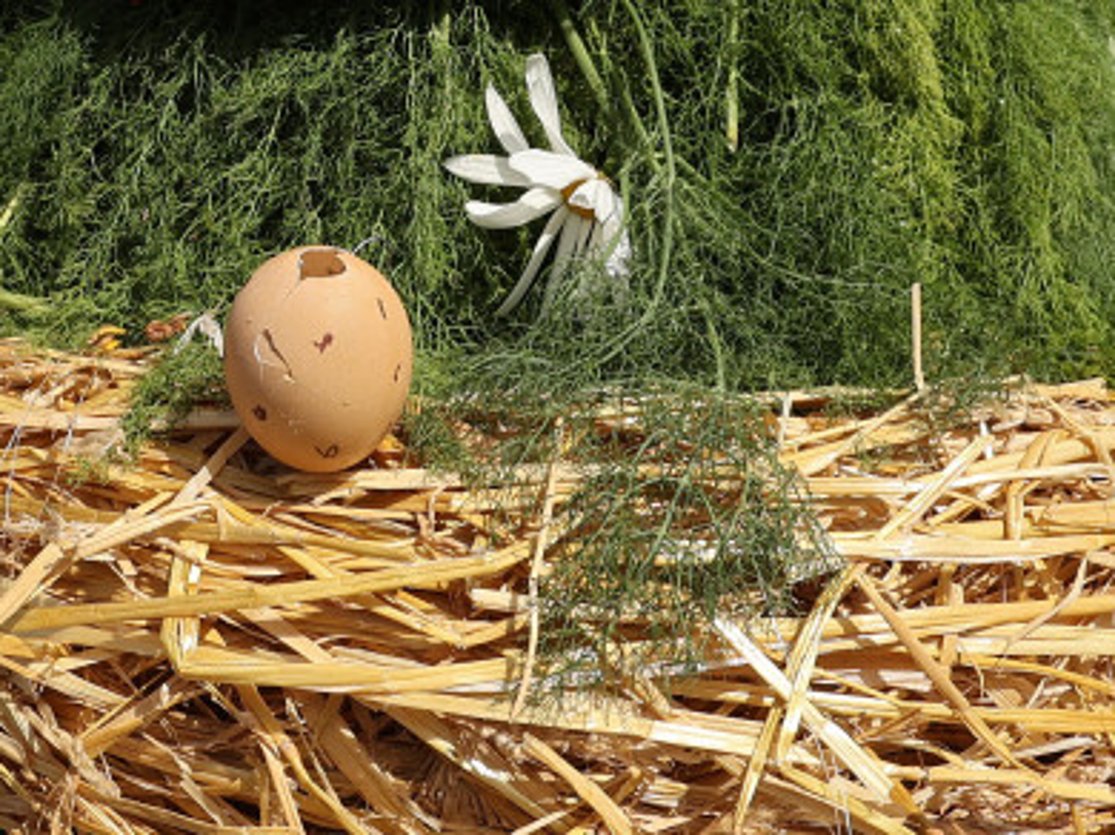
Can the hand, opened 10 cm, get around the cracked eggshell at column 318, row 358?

yes

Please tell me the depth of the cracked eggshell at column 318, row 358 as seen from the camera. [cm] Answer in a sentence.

It's roughly 52.2 cm from the lens.

